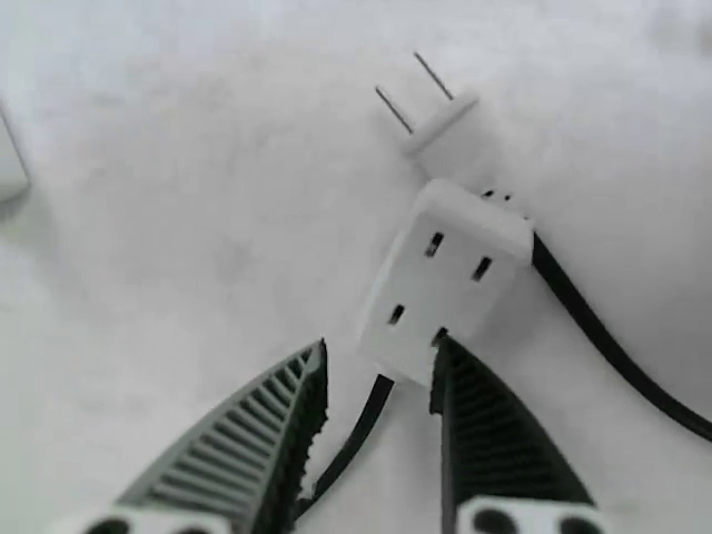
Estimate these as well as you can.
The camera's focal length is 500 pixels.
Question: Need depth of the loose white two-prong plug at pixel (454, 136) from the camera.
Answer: About 12.5 cm from the camera.

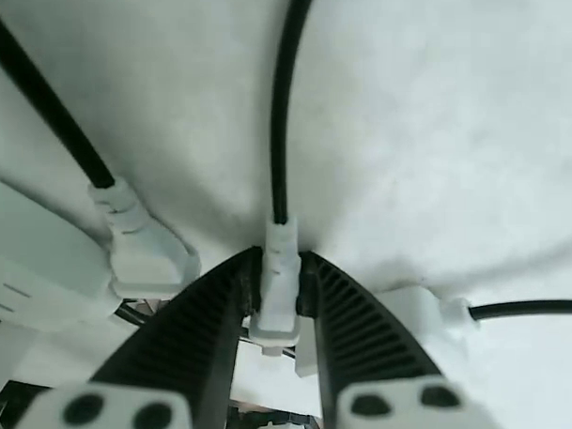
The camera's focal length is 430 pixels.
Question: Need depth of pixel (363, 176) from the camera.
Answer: About 9.6 cm from the camera.

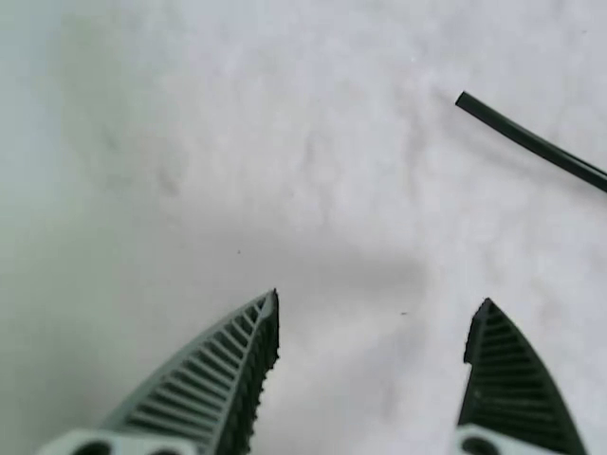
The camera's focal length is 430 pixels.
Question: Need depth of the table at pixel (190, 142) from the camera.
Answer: About 13.6 cm from the camera.

